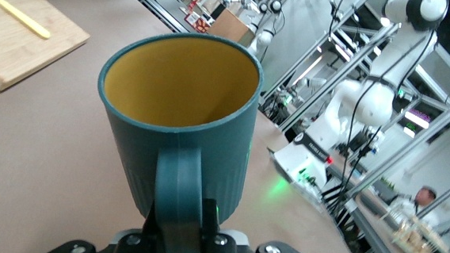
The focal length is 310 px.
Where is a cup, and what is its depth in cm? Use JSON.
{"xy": [178, 92], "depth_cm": 19.2}
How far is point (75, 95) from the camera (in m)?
0.470
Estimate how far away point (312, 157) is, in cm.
101.4
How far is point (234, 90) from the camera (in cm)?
17.6
